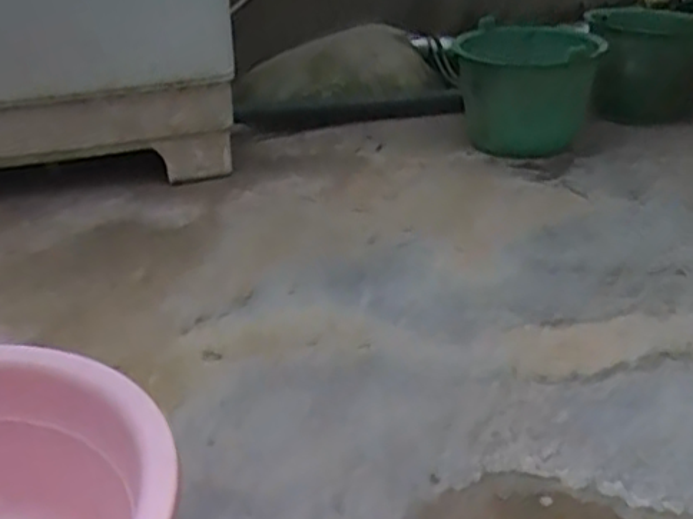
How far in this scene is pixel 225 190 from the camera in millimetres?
1512

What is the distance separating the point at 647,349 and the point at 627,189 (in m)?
0.469

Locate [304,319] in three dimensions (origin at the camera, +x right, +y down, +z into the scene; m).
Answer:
(-0.055, 0.079, 1.092)

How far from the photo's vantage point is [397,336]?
1.056 metres

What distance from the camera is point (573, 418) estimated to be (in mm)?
898

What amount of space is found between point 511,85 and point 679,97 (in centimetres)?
43.6

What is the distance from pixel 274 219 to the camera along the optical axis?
54.80 inches

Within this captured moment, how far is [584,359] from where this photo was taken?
39.32 inches

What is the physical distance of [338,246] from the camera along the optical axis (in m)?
1.285

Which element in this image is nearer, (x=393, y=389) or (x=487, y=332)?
(x=393, y=389)

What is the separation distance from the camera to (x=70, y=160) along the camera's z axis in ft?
4.605

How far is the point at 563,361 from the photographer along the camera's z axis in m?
0.999

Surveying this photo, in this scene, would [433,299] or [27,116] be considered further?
[27,116]

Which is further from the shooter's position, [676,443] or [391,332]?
[391,332]

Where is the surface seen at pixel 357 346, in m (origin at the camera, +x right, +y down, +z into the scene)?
(0.013, 0.109, 1.035)

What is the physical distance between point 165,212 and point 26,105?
0.887ft

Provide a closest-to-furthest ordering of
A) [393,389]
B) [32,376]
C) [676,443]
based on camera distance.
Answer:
1. [32,376]
2. [676,443]
3. [393,389]

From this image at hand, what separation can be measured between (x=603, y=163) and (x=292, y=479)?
948mm

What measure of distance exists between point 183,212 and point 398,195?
15.33 inches

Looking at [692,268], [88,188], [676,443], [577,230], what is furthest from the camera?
[88,188]

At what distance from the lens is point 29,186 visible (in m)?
1.394

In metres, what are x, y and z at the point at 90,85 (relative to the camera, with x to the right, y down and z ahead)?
(-0.397, -0.271, 1.297)

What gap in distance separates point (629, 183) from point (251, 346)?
2.463 feet
